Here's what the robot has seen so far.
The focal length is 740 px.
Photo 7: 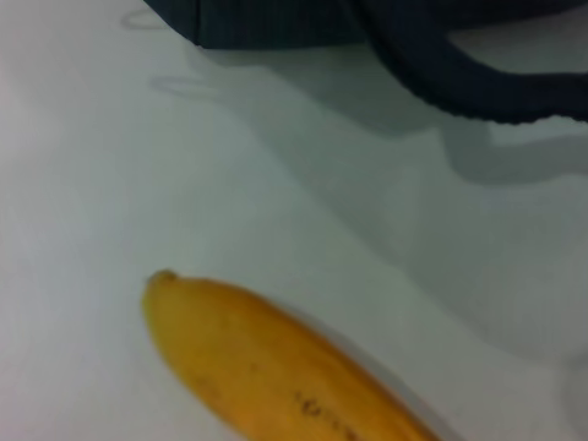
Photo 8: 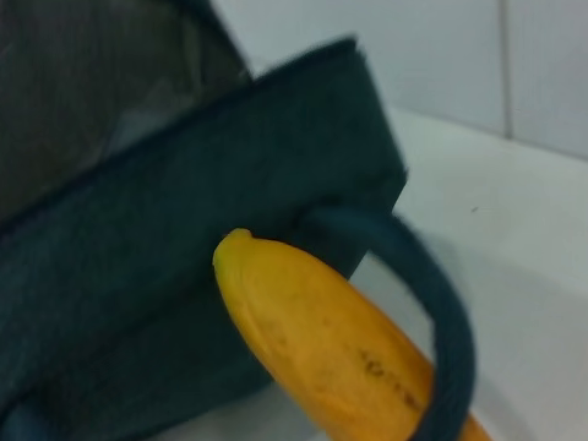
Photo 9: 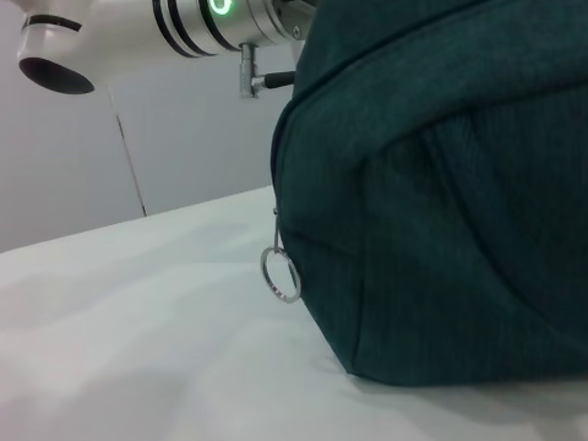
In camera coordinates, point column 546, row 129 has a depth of 29.2 cm.
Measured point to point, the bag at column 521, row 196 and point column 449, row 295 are 6.8 cm apart.
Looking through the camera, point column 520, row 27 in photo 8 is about 38.6 cm away.
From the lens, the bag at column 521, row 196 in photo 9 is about 30.7 cm away.
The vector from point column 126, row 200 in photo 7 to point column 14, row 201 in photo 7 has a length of 4.7 cm.
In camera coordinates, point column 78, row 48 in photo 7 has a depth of 33.6 cm.
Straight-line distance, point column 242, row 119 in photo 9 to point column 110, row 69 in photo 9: 92.5 cm.
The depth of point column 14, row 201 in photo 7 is 30.3 cm.
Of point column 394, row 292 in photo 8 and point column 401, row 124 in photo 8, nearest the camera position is point column 394, row 292 in photo 8.
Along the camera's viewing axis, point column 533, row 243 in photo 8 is 39.1 cm out.
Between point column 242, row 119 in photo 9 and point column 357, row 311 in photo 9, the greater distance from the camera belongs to point column 242, row 119 in photo 9.
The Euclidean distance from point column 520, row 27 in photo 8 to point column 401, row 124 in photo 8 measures 13.0 cm.
